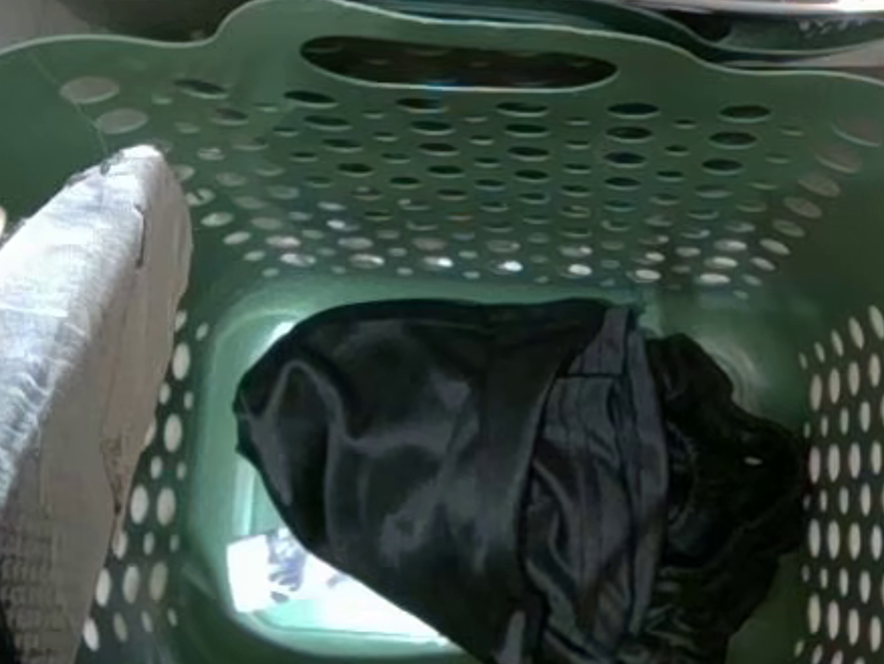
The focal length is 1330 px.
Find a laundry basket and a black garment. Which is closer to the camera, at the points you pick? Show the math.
Laundry basket: pixel (422, 160), depth ≈ 52.9 cm
Black garment: pixel (521, 467), depth ≈ 58.9 cm
Comparison: 52.9 < 58.9
Closer to the camera: laundry basket
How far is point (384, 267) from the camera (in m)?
0.67
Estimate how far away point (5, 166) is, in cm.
47.3
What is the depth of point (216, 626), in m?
0.66
